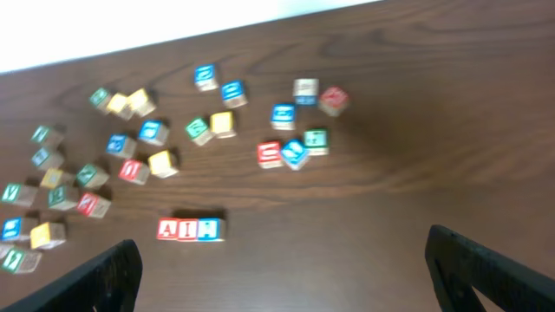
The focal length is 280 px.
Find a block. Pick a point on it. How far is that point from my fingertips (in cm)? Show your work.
Where the fingertips would meet: at (274, 258), depth ≈ 9.5 cm
Block: at (234, 96), depth ≈ 45.8 cm
Ahead = object depth − fingertip depth = 45.8 − 9.5 = 36.3 cm
Right of the fingertips ≈ -6.5 cm
Down from the fingertips ≈ -12.9 cm
Distance = √(ahead² + right² + down²) = √(36.3² + (-6.5)² + (-12.9)²) = 39.1 cm
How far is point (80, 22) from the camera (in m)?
0.507
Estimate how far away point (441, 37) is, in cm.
47.0
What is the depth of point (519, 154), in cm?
39.0
